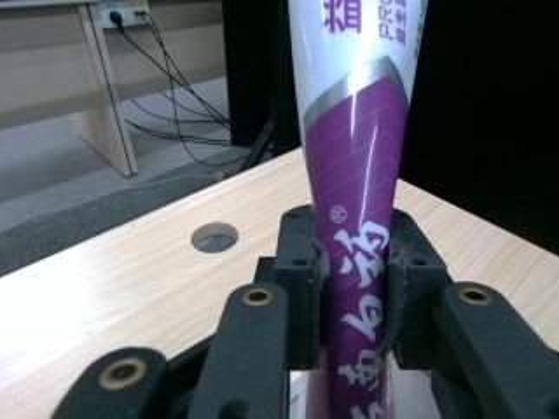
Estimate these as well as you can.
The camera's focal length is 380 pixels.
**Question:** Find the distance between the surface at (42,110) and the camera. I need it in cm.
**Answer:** 139.8cm

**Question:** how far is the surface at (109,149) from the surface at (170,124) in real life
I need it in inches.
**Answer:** 17.4in

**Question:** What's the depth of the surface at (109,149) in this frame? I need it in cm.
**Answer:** 174.0cm

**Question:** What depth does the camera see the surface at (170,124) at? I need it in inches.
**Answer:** 82.8in

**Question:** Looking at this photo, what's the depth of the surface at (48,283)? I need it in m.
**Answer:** 0.363m

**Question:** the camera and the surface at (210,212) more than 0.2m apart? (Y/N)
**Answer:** Y

